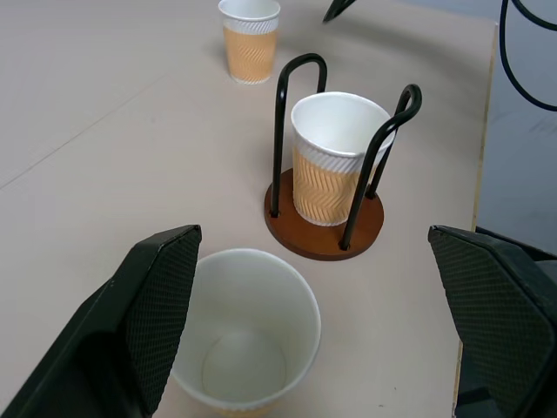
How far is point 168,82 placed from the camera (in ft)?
1.42

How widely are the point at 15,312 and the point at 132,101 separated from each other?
0.856 feet

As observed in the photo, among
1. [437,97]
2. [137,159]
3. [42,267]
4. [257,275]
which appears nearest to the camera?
[257,275]

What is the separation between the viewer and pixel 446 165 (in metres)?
0.35

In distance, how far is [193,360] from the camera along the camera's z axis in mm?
202

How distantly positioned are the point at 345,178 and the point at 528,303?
6.84 inches

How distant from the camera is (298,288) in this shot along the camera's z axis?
173 millimetres

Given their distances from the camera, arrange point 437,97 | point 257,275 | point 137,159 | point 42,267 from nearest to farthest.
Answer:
point 257,275
point 42,267
point 137,159
point 437,97

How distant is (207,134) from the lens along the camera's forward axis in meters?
0.37

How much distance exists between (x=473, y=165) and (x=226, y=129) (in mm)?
265

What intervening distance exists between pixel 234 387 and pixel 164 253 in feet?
0.54

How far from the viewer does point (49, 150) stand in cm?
34.7

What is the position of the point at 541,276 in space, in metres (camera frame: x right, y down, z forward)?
(0.053, 0.013, 0.068)

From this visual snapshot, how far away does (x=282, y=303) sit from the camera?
190mm

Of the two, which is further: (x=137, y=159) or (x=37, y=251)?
(x=137, y=159)

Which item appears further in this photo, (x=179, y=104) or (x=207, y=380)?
(x=179, y=104)

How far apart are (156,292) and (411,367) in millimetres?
211

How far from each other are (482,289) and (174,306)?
7.2cm

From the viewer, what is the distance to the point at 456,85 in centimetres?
45.5

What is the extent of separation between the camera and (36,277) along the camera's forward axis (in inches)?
10.14

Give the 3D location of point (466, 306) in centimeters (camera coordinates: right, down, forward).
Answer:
(4.7, 2.4, 8.4)

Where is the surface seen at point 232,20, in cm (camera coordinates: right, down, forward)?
(-5.0, -20.8, 37.0)

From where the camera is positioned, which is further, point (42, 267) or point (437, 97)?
point (437, 97)
